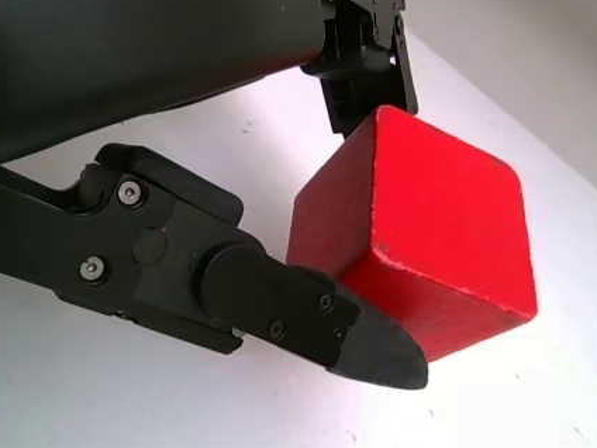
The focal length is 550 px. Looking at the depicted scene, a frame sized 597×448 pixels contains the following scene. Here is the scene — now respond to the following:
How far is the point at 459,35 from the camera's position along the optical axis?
1.476ft

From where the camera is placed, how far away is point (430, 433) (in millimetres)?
213

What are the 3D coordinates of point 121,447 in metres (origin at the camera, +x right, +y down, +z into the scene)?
(-0.047, 0.059, 0.150)

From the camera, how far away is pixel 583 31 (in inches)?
16.81

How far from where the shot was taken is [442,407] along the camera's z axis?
0.735 feet

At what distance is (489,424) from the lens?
0.233 m

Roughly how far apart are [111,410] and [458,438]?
0.132 m

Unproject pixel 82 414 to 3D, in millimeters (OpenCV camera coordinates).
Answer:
(-58, 51, 149)

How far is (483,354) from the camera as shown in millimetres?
258

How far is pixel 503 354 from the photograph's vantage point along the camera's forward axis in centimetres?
26.6

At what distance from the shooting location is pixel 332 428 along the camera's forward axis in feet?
0.622

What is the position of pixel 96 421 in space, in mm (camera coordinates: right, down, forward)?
(-54, 53, 150)

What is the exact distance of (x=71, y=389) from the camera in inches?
5.95
